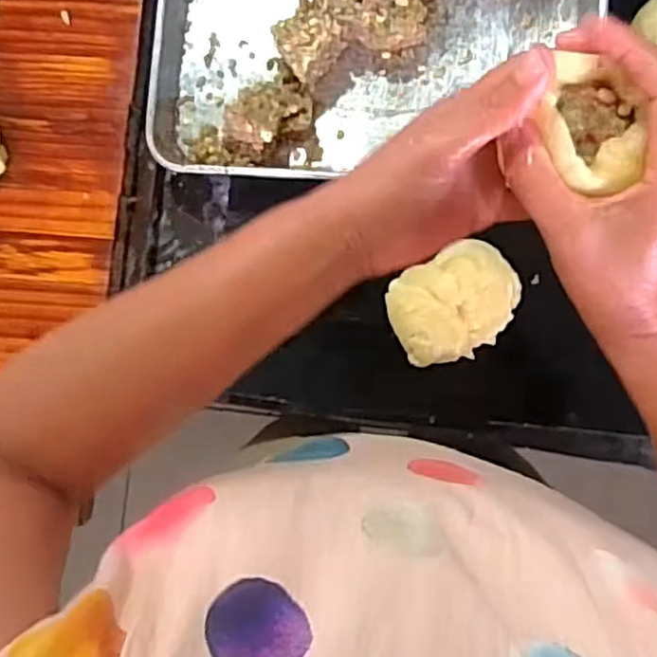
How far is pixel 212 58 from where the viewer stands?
2.116ft

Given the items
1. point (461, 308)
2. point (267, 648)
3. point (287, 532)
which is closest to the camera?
point (267, 648)

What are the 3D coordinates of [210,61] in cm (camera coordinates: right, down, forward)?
(-11.5, -26.2, 64.5)

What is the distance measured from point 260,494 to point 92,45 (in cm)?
50.2

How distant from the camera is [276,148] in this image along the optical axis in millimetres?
630

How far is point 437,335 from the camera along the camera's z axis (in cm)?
61.0

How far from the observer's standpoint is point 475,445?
2.162ft

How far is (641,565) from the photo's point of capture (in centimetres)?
30.5

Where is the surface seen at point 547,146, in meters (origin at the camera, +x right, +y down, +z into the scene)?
(0.094, -0.079, 0.288)

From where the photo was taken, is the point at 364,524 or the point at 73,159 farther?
the point at 73,159

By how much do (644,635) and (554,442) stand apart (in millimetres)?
422

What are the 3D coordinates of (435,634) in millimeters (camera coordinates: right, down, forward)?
(36, 101, 250)

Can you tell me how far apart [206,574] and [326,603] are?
0.045 m

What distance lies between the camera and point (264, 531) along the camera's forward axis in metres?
0.284

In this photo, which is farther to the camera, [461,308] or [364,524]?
[461,308]

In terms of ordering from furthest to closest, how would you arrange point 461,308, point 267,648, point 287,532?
point 461,308, point 287,532, point 267,648

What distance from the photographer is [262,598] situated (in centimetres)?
25.7

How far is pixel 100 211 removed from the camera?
638 millimetres

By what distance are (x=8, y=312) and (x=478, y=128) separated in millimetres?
524

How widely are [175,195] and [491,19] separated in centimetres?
35.1

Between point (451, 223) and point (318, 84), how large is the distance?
1.132ft

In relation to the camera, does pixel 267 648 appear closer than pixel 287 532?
Yes

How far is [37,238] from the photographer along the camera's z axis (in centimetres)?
63.3
